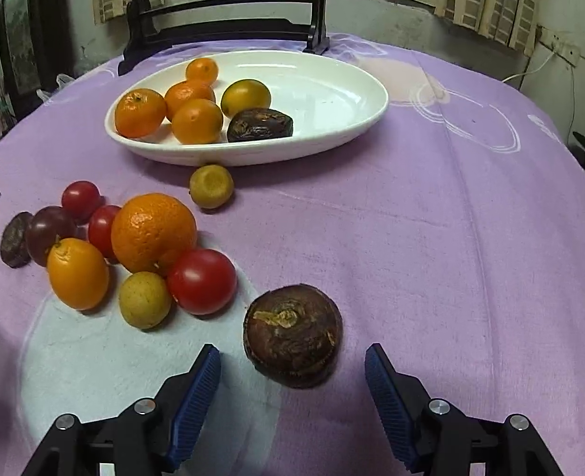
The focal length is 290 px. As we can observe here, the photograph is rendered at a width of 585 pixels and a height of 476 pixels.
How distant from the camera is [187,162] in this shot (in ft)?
0.562

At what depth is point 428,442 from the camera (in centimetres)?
5.8

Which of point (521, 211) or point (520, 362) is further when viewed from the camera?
point (521, 211)

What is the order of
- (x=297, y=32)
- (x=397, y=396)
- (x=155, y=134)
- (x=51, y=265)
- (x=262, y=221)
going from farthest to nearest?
(x=297, y=32)
(x=155, y=134)
(x=262, y=221)
(x=51, y=265)
(x=397, y=396)

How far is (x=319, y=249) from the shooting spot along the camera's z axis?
15.8 centimetres

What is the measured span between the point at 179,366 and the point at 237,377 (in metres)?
0.027

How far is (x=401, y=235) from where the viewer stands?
167mm

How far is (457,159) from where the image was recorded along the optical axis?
220 millimetres

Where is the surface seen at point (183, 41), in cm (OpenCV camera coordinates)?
(-19.7, -37.1, 42.5)

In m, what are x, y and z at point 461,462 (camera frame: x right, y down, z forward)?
(0.041, 0.052, 0.045)

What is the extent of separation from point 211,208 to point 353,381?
0.402 feet

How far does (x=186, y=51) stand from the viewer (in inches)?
17.09

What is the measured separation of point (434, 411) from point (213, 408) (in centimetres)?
8.6

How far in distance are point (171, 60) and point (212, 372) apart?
49.7cm

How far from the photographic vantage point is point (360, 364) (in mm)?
118

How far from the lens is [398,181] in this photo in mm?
199

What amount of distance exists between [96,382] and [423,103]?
1.235 feet

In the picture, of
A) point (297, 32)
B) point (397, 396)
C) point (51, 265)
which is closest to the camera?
point (397, 396)

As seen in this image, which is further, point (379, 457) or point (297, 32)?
point (297, 32)

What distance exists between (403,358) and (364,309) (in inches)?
1.19

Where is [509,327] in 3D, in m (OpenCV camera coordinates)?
(0.123, 0.046, 0.125)

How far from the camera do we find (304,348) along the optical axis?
10.1 centimetres
